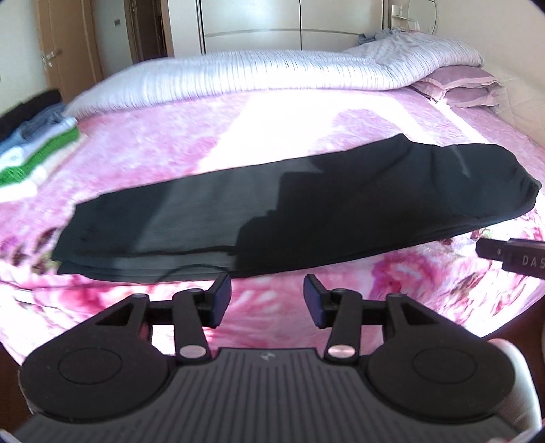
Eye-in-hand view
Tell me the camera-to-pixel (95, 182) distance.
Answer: Roughly 41 centimetres.
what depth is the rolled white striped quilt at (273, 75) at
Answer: Around 80 centimetres.
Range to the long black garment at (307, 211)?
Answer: Somewhere near 31 centimetres.
